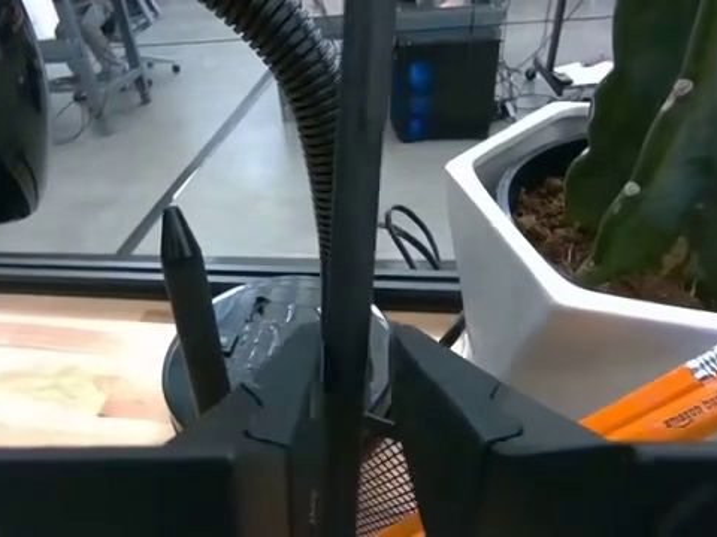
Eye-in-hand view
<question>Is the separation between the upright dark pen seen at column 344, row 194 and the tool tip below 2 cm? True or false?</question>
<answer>False.</answer>
